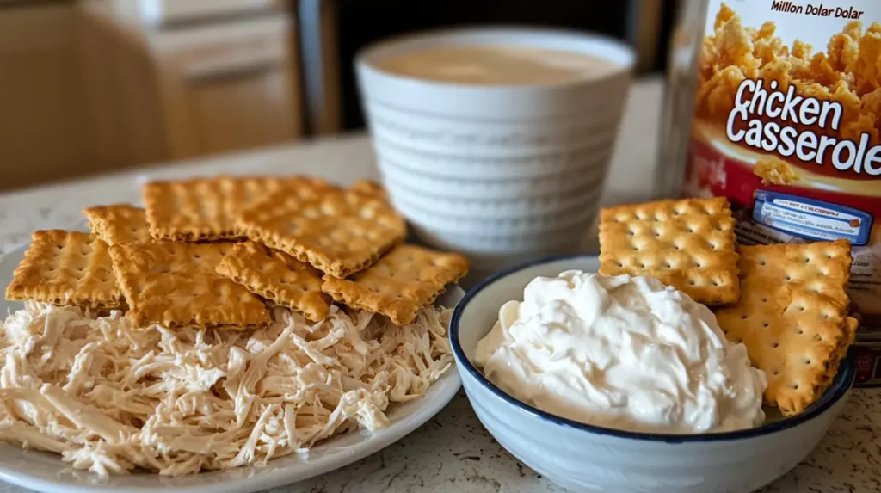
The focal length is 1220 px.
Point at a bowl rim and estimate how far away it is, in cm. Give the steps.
Position in the image: (622, 433)
Edge pixels: (449, 338), (822, 412)
Size in pixels = √((822 - 449)² + (412 - 338)²) = 380 px
Real size ≈ 11.7 cm
Distance = focal length × real size / size in pixels = 1220 × 11.7 / 380 = 37.6 cm
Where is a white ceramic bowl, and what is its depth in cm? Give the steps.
Position in the image: (497, 147)
Edge pixels: (372, 139), (611, 152)
Size in pixels = √((611 - 372)² + (152 - 139)²) = 239 px
Real size ≈ 9.6 cm
Distance = focal length × real size / size in pixels = 1220 × 9.6 / 239 = 49.0 cm
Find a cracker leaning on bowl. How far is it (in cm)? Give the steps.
Position in the image: (794, 317)
Edge pixels: (792, 414), (794, 244)
Size in pixels = √((794 - 792)² + (414 - 244)²) = 170 px
Real size ≈ 5.6 cm
Distance = focal length × real size / size in pixels = 1220 × 5.6 / 170 = 40.2 cm
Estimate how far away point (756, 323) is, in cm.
40.9
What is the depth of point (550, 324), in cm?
39.3
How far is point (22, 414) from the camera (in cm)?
39.4
